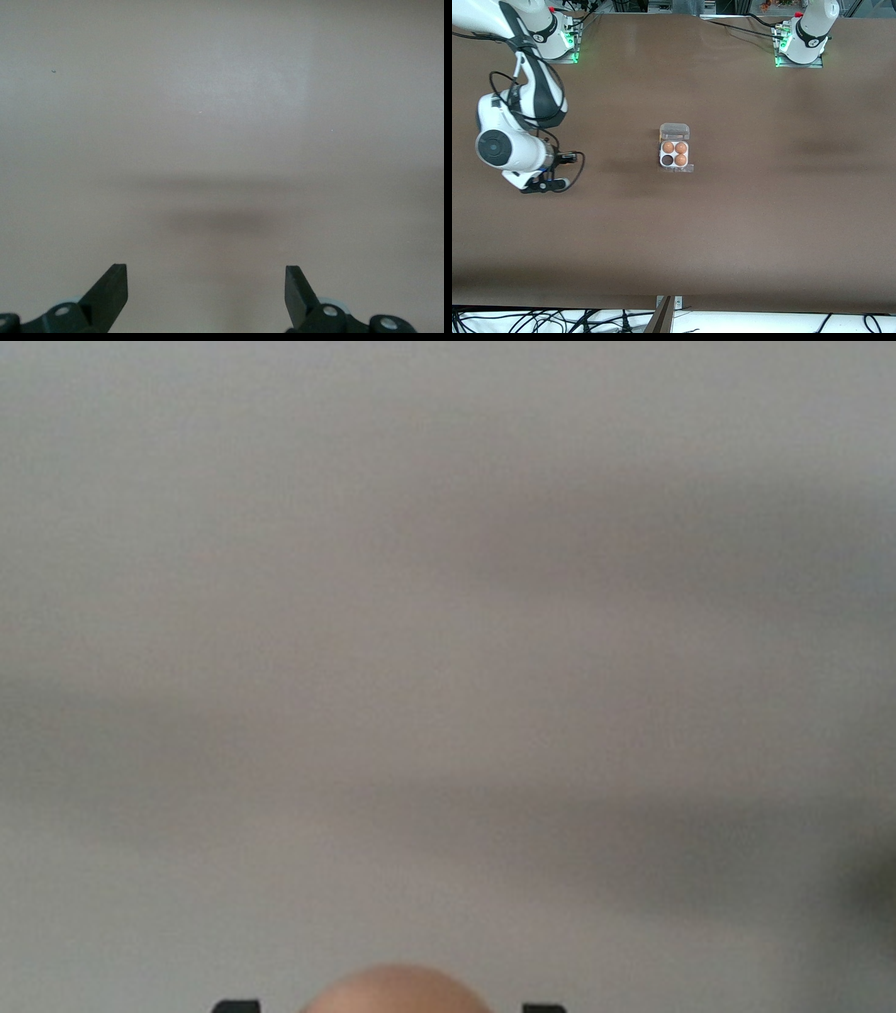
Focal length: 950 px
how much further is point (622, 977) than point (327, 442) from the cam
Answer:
5.5 centimeters
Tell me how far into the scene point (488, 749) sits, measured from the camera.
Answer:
30.0 centimeters
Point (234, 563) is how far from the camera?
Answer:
28.5 centimeters
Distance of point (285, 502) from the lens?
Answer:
27.8 centimeters
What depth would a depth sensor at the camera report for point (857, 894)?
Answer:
30.9 centimeters
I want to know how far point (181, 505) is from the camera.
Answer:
28.0 centimeters
